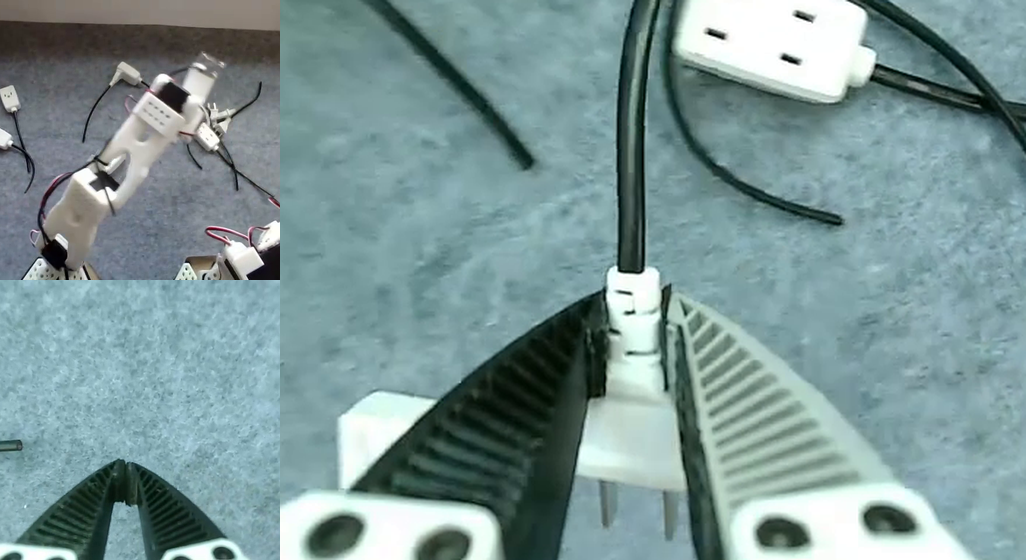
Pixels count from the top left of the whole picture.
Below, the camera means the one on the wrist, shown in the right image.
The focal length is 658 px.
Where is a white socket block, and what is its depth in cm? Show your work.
Pixel: (772, 27)
Edge pixels: (684, 1), (873, 67)
Size in pixels = √((873 − 684)² + (67 − 1)²) = 200 px
True size ≈ 5.8 cm
Depth = focal length × true size ÷ size in pixels = 658 × 5.8 ÷ 200 = 19.1 cm
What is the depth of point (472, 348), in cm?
21.8
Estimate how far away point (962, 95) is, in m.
0.204
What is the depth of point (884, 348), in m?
0.222
